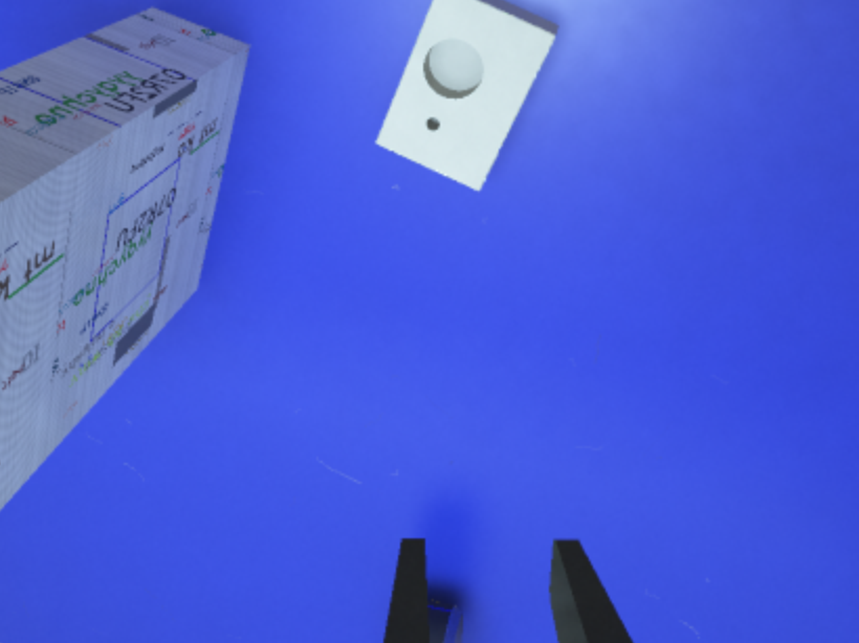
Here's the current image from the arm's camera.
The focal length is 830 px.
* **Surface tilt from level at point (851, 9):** 0 deg
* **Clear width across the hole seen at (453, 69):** 0.023 m
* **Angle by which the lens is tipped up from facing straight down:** 34 deg
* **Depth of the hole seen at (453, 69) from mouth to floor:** 0.011 m
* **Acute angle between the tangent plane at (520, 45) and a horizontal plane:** 0 deg
